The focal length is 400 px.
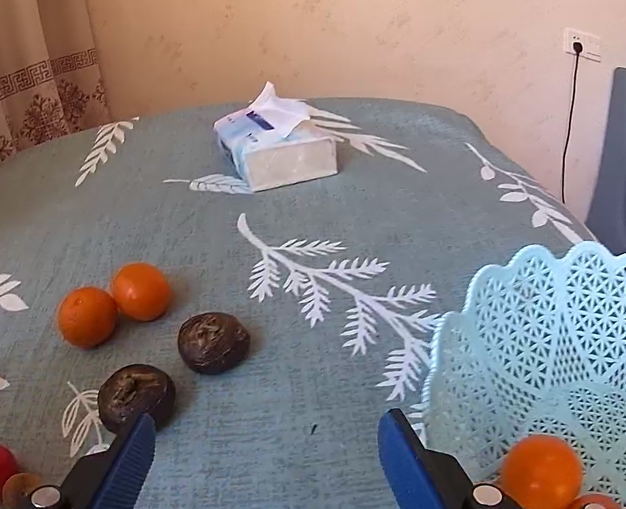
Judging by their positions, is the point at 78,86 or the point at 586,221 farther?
the point at 586,221

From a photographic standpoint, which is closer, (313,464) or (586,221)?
(313,464)

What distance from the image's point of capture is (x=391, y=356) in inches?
8.49

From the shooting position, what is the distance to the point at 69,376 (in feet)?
0.664

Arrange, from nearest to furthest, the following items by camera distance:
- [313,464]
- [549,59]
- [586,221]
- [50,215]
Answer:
[313,464], [50,215], [549,59], [586,221]

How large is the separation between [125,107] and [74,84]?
183 millimetres

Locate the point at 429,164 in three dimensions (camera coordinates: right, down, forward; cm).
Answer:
(12.8, -10.0, 42.1)

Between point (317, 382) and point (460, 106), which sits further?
point (460, 106)

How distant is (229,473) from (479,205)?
30.5 cm

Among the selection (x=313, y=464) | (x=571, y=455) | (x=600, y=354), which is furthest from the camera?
(x=600, y=354)

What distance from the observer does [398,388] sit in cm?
19.8

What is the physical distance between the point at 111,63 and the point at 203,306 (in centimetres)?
109.5

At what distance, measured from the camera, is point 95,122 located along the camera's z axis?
1006mm

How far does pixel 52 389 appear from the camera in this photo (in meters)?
0.194

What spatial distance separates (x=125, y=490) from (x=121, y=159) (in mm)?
474

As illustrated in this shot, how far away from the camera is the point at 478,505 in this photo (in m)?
0.067

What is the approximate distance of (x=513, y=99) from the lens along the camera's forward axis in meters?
1.131

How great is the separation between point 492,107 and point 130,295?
1.256 metres

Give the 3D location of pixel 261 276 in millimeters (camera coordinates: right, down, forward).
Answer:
(-35, 15, 273)

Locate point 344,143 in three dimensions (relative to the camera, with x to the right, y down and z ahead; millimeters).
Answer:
(39, -133, 468)

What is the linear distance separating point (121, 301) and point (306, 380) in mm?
125

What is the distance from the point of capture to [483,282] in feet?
0.605

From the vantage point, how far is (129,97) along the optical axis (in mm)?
1062
